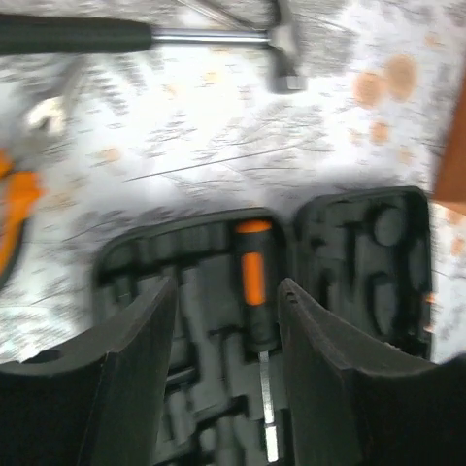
After a 90-degree counterclockwise rotation of the image, is the orange-and-black screwdriver @ (255,237) positioned above or below the orange pliers @ (44,121)?
above
Is the black tool case @ (354,248) closest to the left or right edge of the photo?
right
